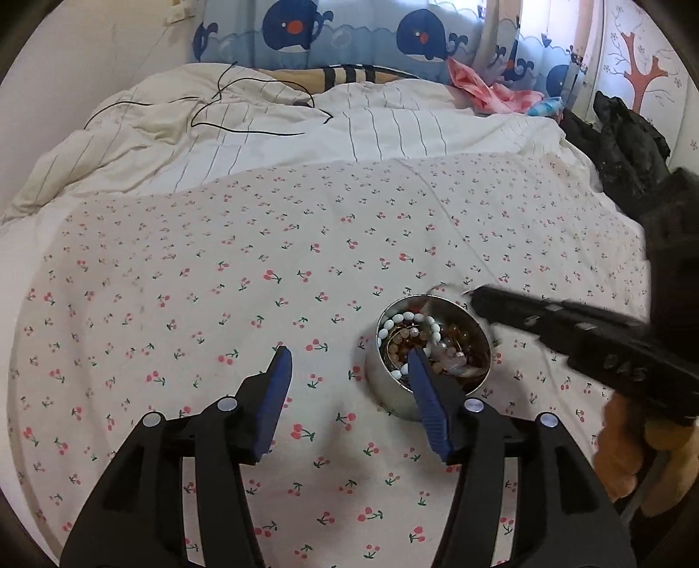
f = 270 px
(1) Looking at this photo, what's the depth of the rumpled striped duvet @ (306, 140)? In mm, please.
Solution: 476 millimetres.
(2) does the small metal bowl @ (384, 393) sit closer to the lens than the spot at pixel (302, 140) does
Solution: Yep.
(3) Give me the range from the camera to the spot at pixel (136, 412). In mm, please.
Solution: 167 millimetres.
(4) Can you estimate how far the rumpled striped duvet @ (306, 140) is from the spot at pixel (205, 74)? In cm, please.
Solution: 51.9 centimetres.
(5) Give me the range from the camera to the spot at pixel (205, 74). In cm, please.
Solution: 55.2 centimetres.
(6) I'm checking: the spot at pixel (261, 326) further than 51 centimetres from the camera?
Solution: Nope.
